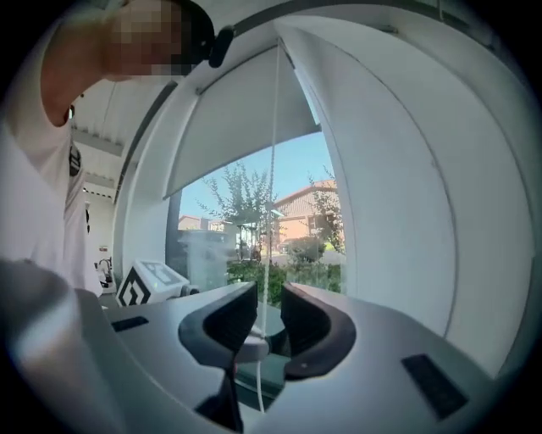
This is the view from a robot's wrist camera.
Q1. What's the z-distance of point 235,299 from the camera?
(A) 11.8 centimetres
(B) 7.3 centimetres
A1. B

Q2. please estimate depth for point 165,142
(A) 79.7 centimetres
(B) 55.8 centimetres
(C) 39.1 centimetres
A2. B

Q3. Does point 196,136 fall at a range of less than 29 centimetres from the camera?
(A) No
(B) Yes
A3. A

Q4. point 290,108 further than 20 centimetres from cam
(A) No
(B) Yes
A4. B

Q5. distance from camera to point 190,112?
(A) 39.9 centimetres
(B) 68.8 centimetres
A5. B

